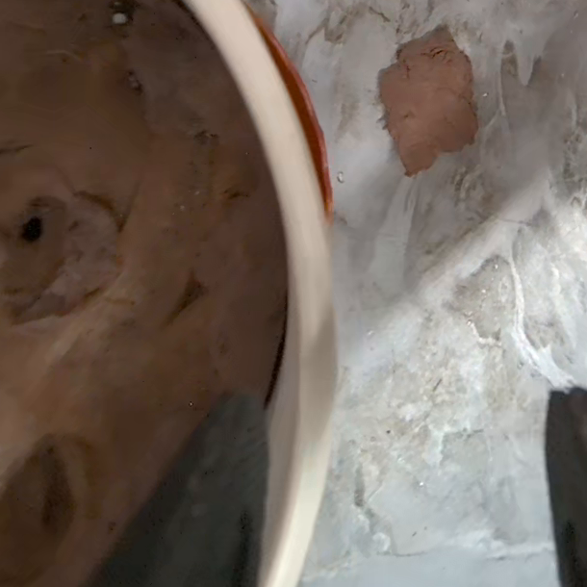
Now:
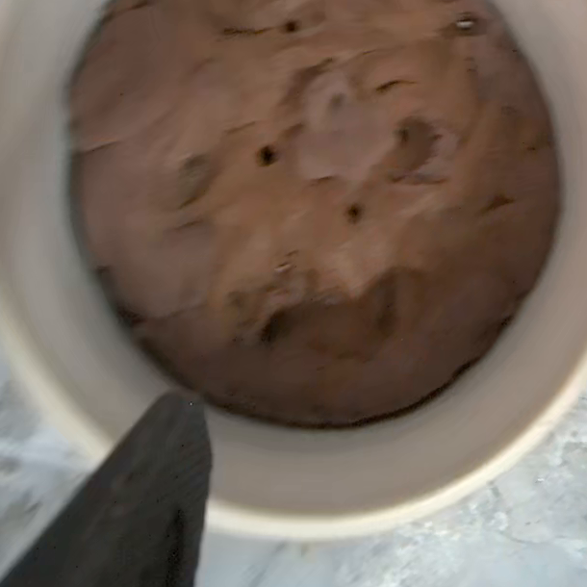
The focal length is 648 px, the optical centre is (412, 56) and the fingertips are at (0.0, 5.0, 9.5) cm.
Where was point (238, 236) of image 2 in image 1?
out of view
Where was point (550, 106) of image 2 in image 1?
[255, 120]
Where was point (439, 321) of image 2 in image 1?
[120, 504]
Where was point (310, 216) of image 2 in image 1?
out of view
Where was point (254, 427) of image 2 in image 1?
out of view
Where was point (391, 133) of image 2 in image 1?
out of view
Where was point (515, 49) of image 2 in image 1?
[205, 37]
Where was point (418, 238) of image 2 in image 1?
[71, 388]
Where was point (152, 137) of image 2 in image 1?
out of view
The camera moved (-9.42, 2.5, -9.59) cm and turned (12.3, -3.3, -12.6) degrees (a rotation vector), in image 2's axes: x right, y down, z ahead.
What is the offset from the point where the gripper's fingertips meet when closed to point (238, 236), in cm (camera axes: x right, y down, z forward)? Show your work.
Match in image 1: out of view, so can't triangulate
Depth ≈ 23.2 cm
Right of the camera ≈ -6.2 cm
Down from the camera ≈ 6.0 cm
Offset = (right, down, depth) − fingertips = (-6.2, 6.0, 23.2) − (0.0, 5.0, 9.5) = (-6.2, 1.0, 13.7) cm
Between the fingers? no
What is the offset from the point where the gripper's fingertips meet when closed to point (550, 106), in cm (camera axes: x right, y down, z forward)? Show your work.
Match in image 1: (255, 120)
Lens distortion: small
With the camera's turn undone = (255, 120) rotated by (-12.3, 3.3, 12.6) degrees = (263, 229)
Disparity in x = 263 − 550 = -287 px
Pixels from centre = 263 − 412 = -149 px
Depth = (focal length × move right − pixels from centre × move ahead) / disparity = (648 × (-9.42) − (-149) × (-9.59)) / (-287) = (-6104.16 − 1428.91) / (-287) = -7533.07 / (-287) = 26.2 cm
Right of the camera = (x − centre x) × depth / focal length = (550 − 412) × 26.2 / 648 = 5.6 cm
Down from the camera = (y − centre y) × depth / focal length = (106 − 56) × 26.2 / 648 = 2.0 cm
Offset = (right, down, depth) − fingertips = (5.6, 2.0, 26.2) − (0.0, 5.0, 9.5) = (5.6, -3.0, 16.7) cm
Between the fingers? no
